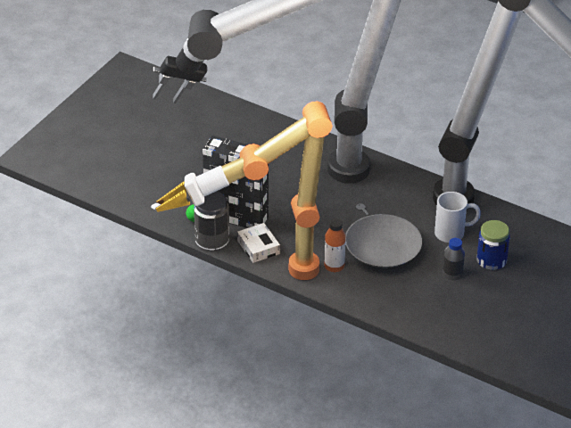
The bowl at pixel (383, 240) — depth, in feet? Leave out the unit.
14.4
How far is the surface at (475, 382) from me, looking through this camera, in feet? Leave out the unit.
16.5
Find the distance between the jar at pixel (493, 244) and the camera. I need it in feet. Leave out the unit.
14.0
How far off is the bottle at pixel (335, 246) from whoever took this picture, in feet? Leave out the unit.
14.0
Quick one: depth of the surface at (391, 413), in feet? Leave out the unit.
16.2
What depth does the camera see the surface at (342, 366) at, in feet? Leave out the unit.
16.6
